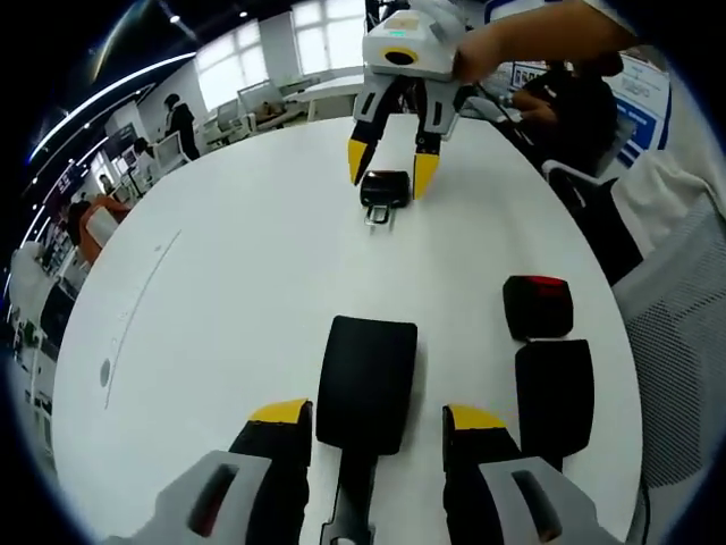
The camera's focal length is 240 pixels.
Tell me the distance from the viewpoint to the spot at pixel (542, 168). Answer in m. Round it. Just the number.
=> 0.56
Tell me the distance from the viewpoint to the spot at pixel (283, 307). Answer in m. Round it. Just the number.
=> 0.18
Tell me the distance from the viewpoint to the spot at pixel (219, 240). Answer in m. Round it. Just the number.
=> 0.25
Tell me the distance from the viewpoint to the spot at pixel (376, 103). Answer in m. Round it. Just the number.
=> 0.19
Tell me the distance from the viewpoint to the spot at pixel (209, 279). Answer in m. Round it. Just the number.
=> 0.21
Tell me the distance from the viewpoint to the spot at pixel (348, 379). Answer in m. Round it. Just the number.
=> 0.12
